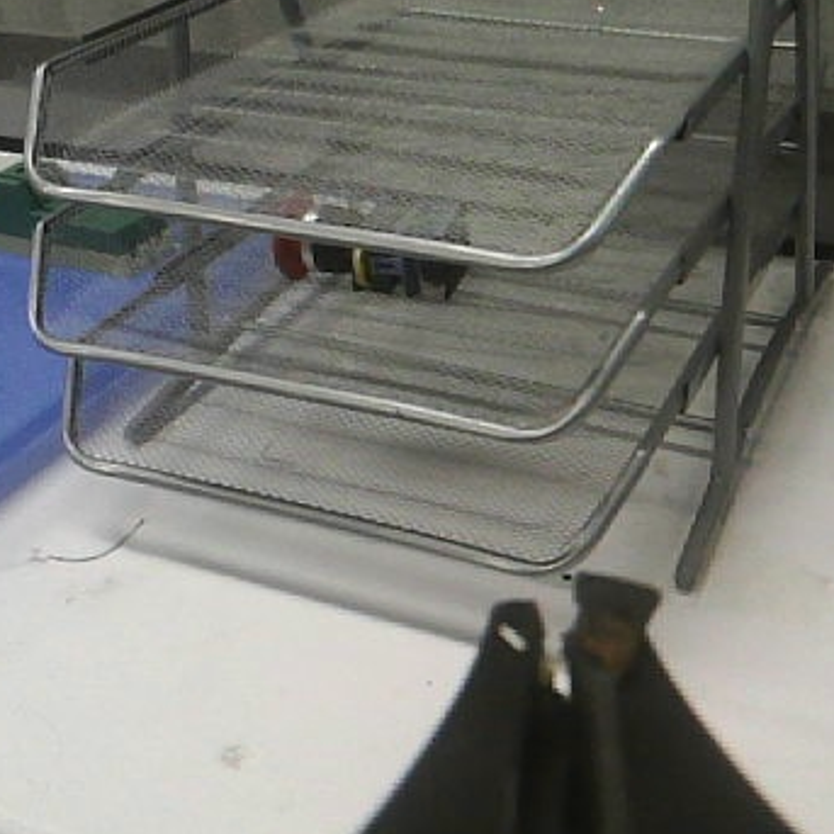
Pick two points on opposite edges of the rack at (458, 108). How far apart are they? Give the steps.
Actual span ≈ 36.0 cm
Edge pixels: (26, 156), (812, 206)
Span in pixels = √((812 - 26)² + (206 - 156)²) = 788 px
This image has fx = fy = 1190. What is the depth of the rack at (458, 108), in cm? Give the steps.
Depth = focal length × actual span / span in pixels = 1190 × 36.0 / 788 = 54.4 cm
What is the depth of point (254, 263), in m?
0.64
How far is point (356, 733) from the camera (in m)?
0.42
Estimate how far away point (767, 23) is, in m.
0.46
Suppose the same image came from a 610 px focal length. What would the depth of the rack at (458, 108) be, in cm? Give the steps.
Depth = focal length × actual span / span in pixels = 610 × 36.0 / 788 = 27.9 cm
